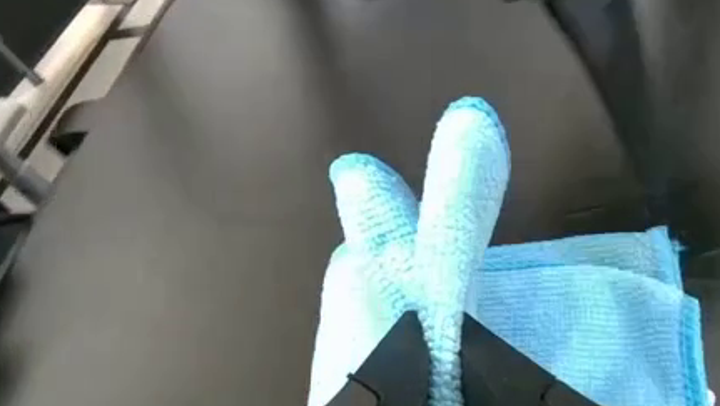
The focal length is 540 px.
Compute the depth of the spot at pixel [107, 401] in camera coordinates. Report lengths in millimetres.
208 millimetres
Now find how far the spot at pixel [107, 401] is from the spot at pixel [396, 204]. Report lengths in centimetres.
15.3 centimetres
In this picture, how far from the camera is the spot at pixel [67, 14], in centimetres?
240.9 centimetres
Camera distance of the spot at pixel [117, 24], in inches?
90.7 inches
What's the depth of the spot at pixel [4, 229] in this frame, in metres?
0.287 metres
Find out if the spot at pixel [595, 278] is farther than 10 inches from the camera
No
